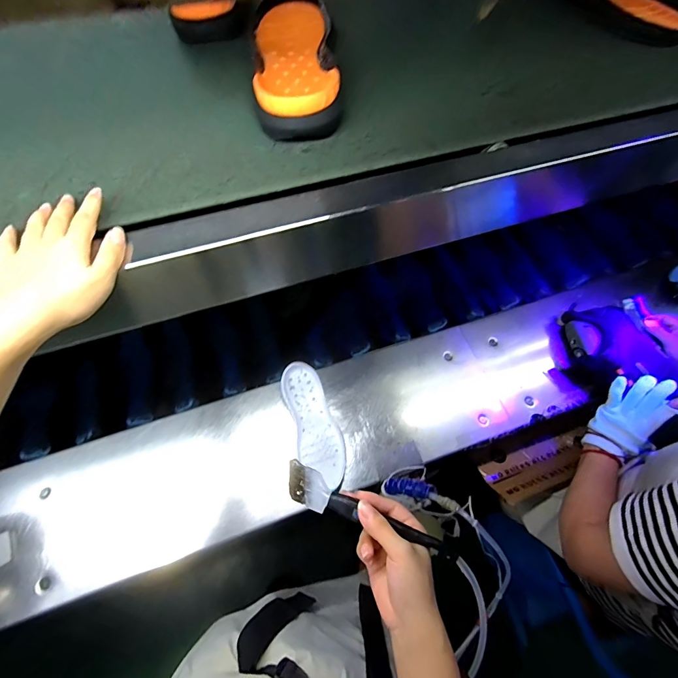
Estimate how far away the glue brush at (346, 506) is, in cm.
35.6
